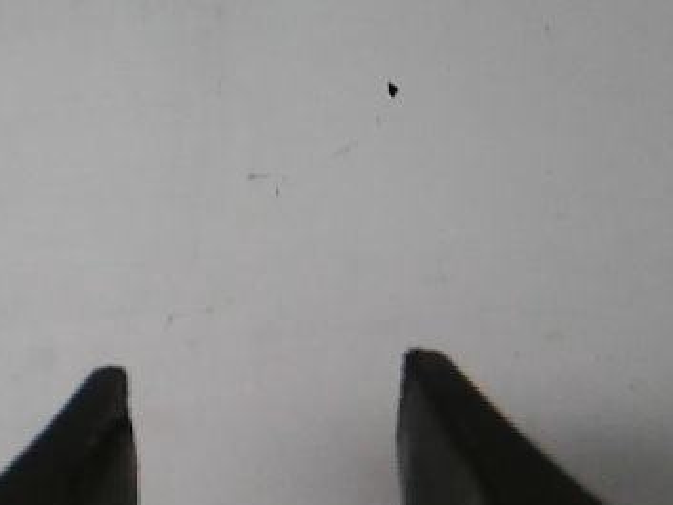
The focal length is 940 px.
What's the distance to point 326,435 from the camera position?
0.306 metres
the depth at point 58,151?
0.317 metres
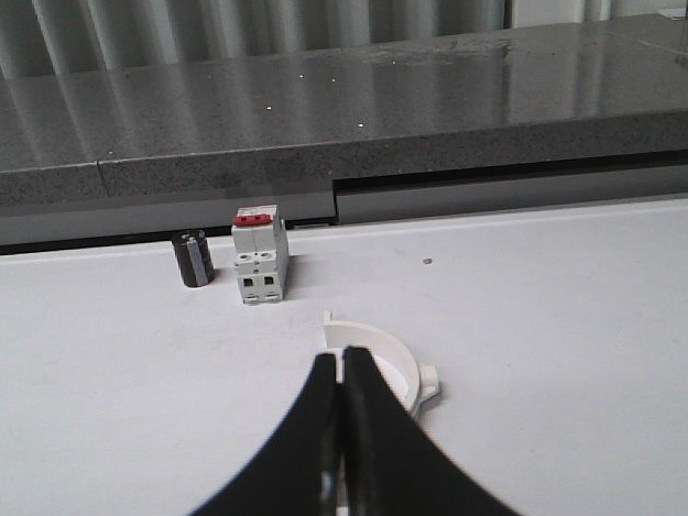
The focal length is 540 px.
What's the distance to point 40,497 from the camera position?
0.316 metres
the depth at point 200,353?
0.416 metres
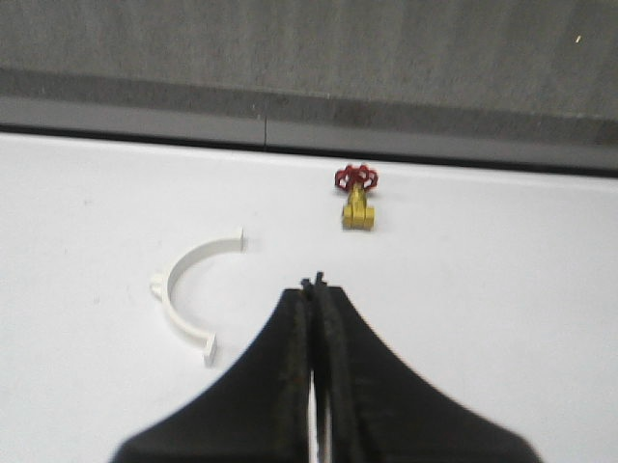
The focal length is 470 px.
What's the distance to point 11,81 from the camera position?
0.565 metres
the depth at point 438,70?
0.547 metres
